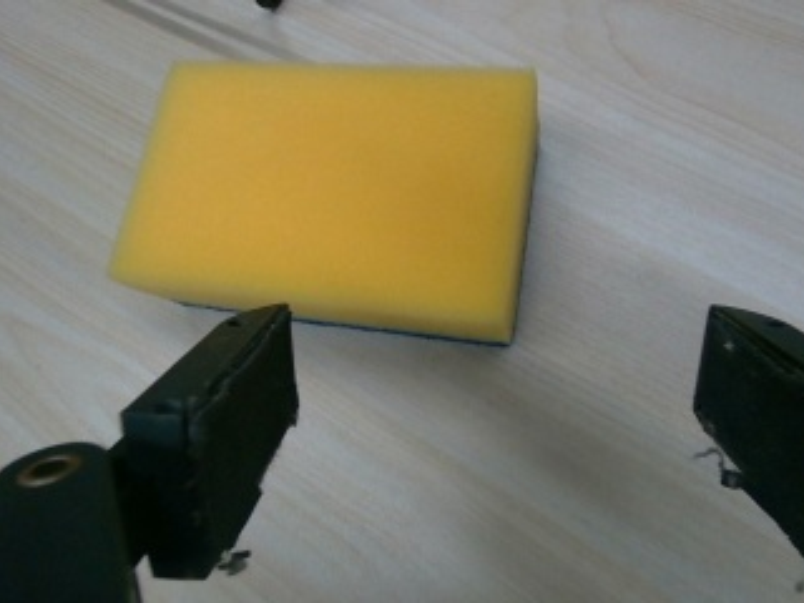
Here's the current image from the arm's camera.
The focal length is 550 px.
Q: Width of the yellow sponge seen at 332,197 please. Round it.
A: 7cm.
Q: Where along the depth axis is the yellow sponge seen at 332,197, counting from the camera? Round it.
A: 14cm.
